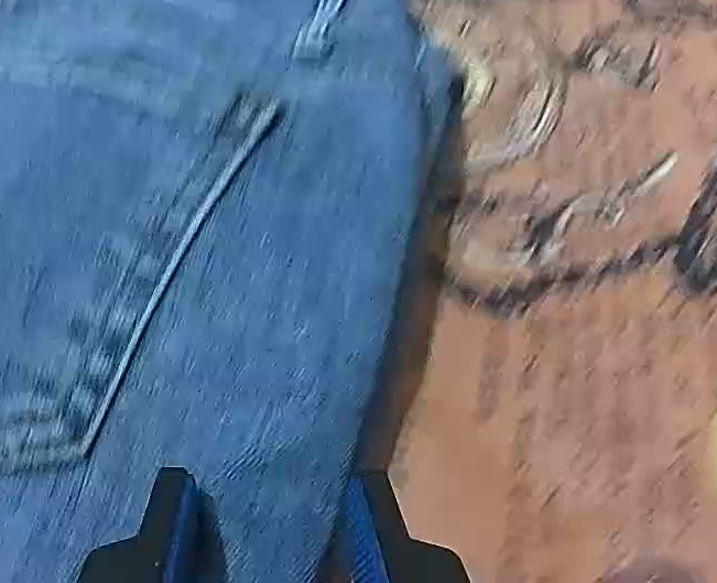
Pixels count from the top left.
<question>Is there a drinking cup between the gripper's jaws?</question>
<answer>No, there isn't.</answer>
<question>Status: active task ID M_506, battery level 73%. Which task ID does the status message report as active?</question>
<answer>M_506</answer>
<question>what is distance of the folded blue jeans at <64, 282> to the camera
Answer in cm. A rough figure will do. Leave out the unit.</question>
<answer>15</answer>
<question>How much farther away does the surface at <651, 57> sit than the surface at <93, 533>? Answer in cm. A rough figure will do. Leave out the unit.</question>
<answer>15</answer>
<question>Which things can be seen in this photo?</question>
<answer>A pair of jeans, a patterned cloth beneath it and the two jaws of a gripper are in view.</answer>
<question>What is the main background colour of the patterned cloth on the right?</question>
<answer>The cloth is mainly an orange-brown colour.</answer>
